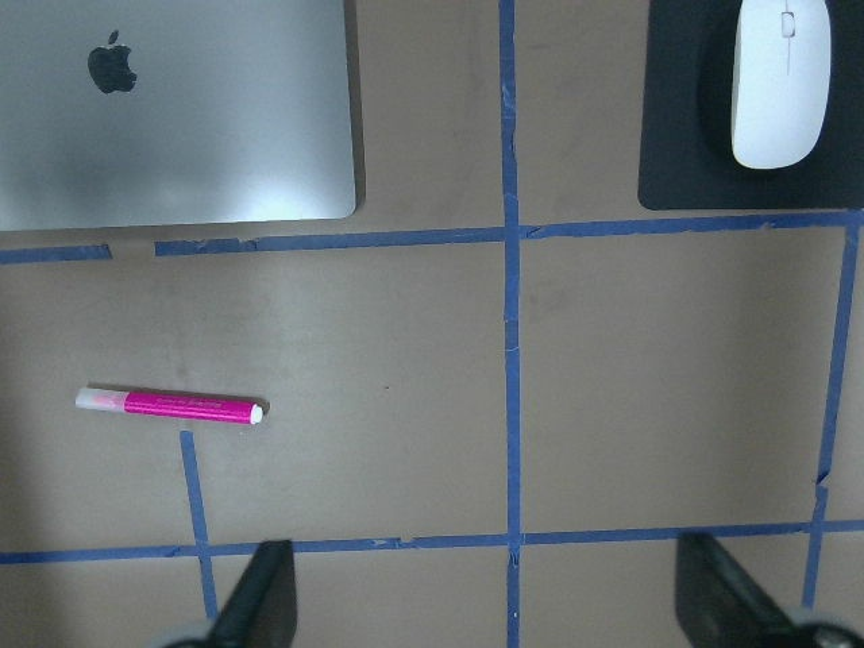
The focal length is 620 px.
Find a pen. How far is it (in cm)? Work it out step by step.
Location: (172, 405)
Edges: (77, 397), (261, 413)
Span in the image = sqrt((261 - 77)^2 + (413 - 397)^2) = 185 px
Real span ≈ 13.7 cm
Distance = focal length * real span / span in the image = 620 * 13.7 / 185 = 45.9 cm
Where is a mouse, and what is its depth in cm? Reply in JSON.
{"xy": [780, 80], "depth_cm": 38.9}
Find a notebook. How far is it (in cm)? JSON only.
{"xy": [174, 122], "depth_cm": 41.0}
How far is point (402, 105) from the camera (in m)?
0.414
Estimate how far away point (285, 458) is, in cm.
47.4
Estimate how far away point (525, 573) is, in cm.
49.9
